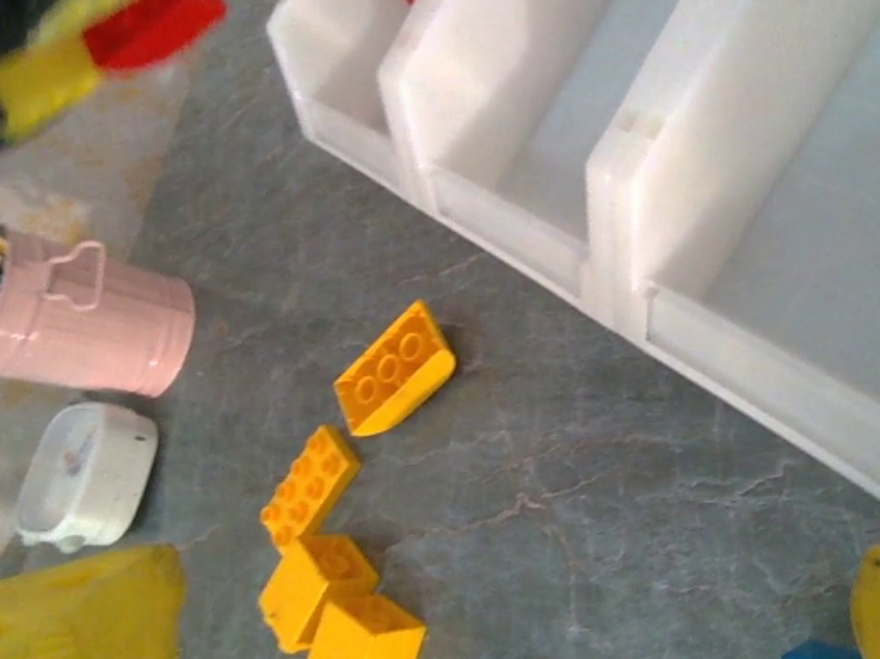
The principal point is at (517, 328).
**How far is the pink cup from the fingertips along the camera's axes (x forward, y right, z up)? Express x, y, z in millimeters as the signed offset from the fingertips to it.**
(313, -266, 40)

